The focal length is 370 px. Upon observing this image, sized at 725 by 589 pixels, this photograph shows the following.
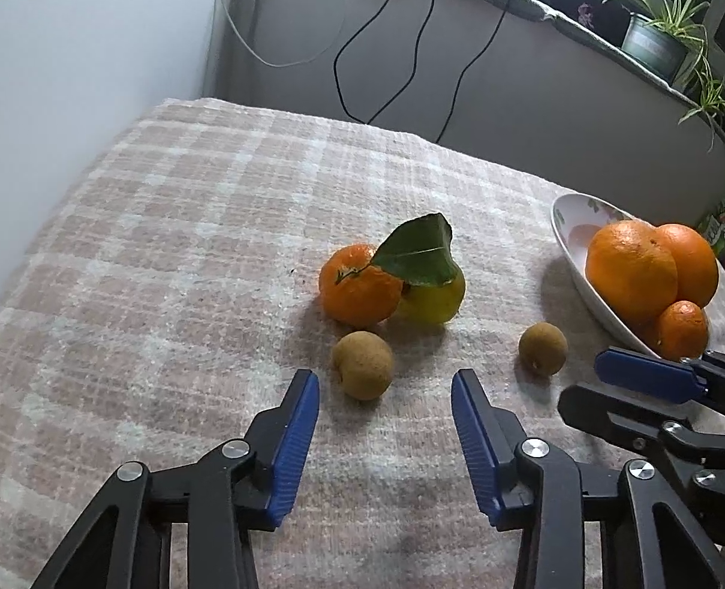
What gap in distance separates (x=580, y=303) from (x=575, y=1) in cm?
133.3

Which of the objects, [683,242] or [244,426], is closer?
[244,426]

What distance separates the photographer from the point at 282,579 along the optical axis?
93 millimetres

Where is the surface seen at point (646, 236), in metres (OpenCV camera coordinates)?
(0.182, -0.037, 0.184)

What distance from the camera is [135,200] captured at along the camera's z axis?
0.188m

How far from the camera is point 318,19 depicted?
43.1 centimetres

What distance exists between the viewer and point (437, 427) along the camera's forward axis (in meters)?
0.144

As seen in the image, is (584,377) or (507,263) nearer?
(584,377)

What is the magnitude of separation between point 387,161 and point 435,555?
0.263m

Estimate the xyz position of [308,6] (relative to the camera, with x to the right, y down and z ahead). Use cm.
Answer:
(-8.7, -41.9, 41.6)

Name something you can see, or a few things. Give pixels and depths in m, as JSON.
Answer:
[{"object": "small brown round fruit", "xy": [363, 365], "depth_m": 0.137}]

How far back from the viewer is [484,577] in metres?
0.103

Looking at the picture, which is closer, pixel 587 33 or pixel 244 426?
pixel 244 426

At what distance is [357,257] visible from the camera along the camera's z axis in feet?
0.519

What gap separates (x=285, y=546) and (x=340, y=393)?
6.6 cm

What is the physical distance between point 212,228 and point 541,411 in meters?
0.195

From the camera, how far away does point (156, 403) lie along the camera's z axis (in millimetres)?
122

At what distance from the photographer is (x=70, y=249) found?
15.4 cm
